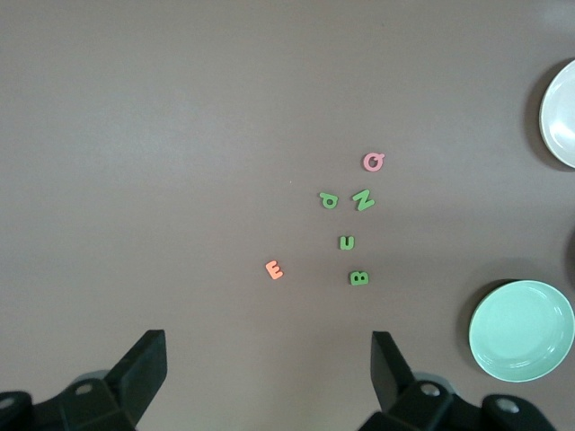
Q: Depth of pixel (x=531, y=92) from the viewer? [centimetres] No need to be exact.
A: 61 centimetres.
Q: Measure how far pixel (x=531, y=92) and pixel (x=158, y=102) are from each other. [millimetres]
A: 653 millimetres.
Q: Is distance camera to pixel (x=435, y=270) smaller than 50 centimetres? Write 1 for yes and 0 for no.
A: 0
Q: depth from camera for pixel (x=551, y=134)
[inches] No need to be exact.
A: 24 inches.
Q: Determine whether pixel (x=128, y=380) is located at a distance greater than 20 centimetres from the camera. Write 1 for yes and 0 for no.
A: 0
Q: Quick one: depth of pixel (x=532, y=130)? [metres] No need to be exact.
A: 0.62 metres.
